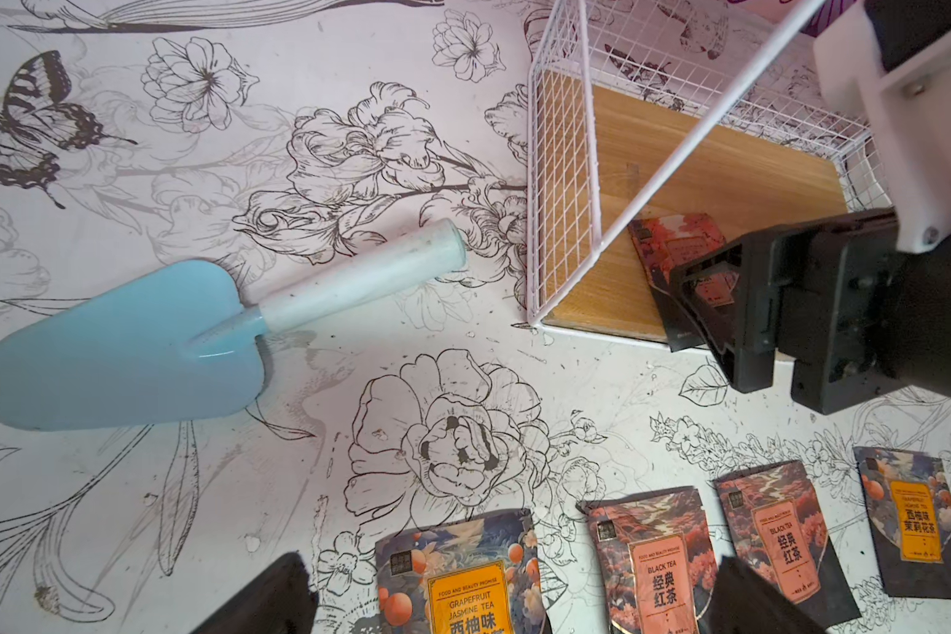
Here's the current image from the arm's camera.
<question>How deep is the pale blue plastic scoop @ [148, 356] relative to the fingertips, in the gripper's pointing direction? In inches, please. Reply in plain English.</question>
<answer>It's 3.8 inches.</answer>
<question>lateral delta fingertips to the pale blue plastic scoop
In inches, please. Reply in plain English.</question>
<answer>Should be 6.3 inches to the left.</answer>
